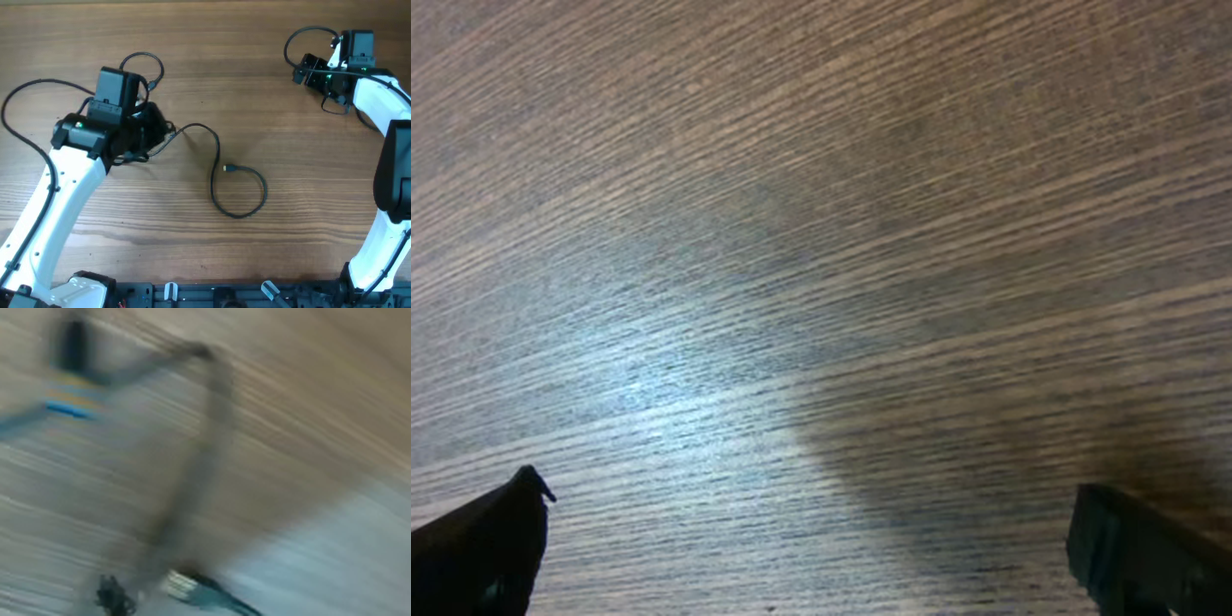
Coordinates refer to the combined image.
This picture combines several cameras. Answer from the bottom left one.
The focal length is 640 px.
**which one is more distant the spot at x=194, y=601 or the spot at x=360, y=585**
the spot at x=360, y=585

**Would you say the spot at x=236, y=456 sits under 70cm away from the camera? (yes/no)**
yes

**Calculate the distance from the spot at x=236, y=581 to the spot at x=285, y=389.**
10.0cm

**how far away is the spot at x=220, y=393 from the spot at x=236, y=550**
8.1cm

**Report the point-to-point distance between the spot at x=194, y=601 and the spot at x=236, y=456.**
7.4cm

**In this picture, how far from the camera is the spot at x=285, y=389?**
31.8cm

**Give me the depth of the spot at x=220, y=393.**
29.8cm

